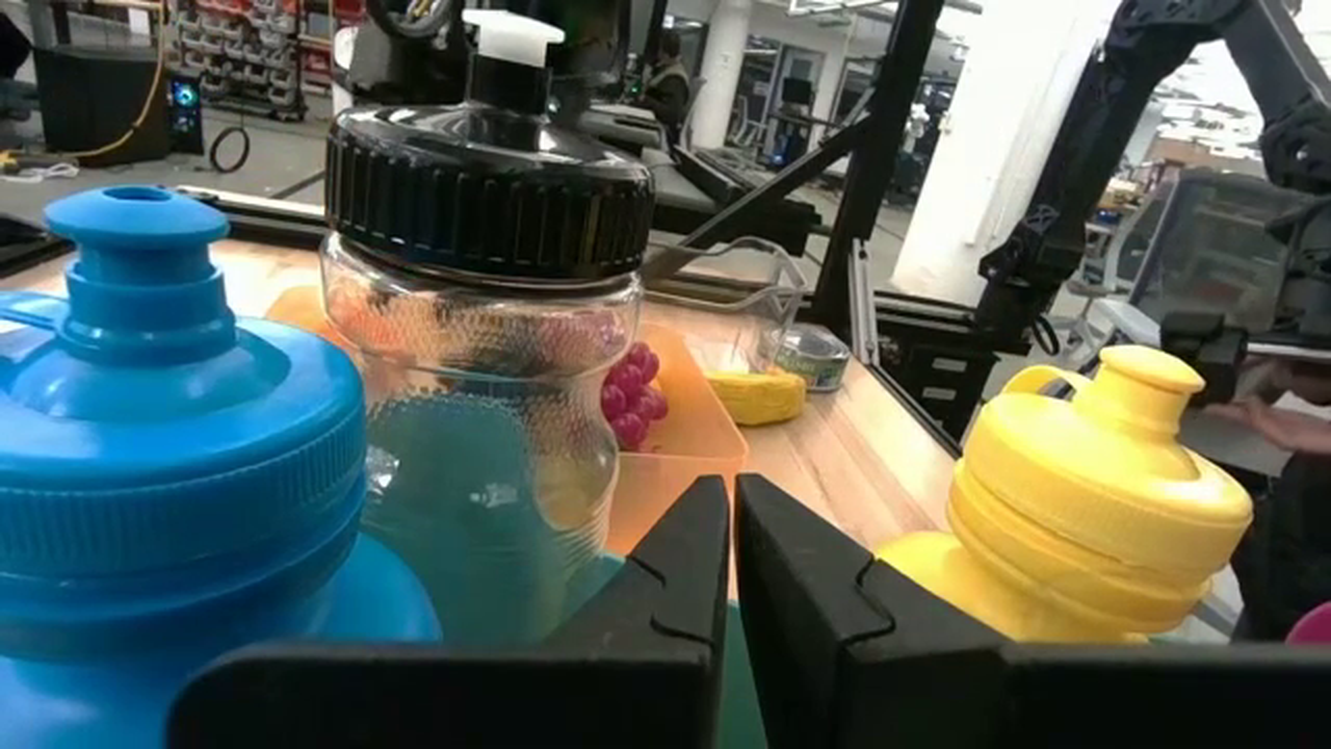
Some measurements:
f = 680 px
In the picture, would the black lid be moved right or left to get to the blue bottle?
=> left
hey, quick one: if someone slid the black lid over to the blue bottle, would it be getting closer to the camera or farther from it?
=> closer
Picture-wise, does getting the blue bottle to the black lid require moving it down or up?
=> up
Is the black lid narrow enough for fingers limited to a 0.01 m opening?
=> no
